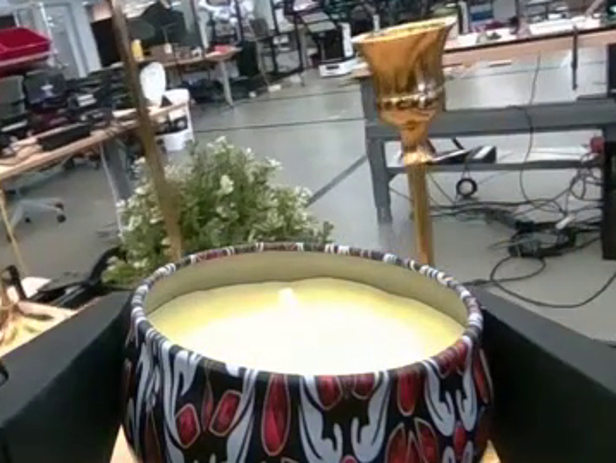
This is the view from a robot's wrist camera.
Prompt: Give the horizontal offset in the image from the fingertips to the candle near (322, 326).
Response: right by 0.2 in

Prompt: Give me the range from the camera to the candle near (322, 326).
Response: approx. 3.9 in

